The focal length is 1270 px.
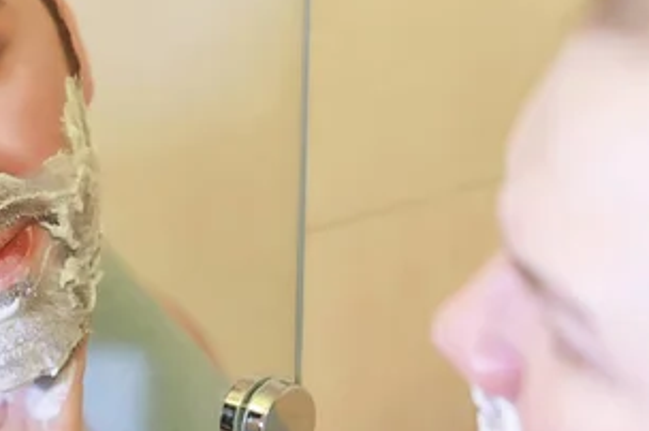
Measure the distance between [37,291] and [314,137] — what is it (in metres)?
0.22

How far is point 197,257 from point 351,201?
11cm

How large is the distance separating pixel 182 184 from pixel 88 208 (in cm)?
7

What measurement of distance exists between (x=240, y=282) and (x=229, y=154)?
0.26 ft

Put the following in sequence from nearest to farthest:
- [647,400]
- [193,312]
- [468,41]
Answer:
[647,400] → [468,41] → [193,312]

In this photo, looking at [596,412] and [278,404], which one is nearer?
[596,412]

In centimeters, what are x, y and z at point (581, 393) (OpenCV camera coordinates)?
(9, 6, 45)

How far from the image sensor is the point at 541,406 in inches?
18.7

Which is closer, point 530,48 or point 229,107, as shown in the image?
point 530,48

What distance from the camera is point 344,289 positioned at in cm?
78

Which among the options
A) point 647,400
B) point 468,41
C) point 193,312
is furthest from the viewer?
point 193,312

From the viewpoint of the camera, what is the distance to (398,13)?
723 mm

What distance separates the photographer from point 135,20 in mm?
666

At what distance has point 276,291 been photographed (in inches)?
30.0

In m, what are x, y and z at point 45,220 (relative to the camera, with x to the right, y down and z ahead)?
(-0.14, 0.00, 0.62)

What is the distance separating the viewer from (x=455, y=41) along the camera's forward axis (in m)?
0.64

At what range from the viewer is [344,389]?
76cm

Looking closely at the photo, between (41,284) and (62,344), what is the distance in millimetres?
39

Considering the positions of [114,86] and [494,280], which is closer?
[494,280]

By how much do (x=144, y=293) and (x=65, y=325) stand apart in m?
0.07

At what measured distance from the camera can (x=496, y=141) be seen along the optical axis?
1.70 ft

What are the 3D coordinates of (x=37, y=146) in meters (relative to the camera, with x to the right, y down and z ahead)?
(-0.14, -0.03, 0.61)

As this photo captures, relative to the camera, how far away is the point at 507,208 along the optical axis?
49 cm
